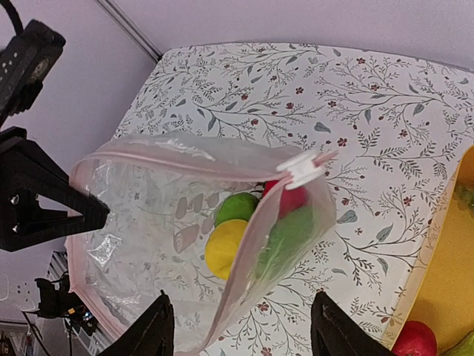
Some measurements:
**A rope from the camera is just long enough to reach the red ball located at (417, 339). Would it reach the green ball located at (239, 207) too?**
No

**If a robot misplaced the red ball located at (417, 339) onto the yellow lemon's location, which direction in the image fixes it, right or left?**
Right

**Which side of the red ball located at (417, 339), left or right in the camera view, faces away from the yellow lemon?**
Right

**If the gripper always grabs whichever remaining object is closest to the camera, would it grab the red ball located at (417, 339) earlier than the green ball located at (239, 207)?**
Yes

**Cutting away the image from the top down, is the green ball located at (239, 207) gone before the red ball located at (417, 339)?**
Yes

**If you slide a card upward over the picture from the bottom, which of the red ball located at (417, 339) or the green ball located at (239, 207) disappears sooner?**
The red ball

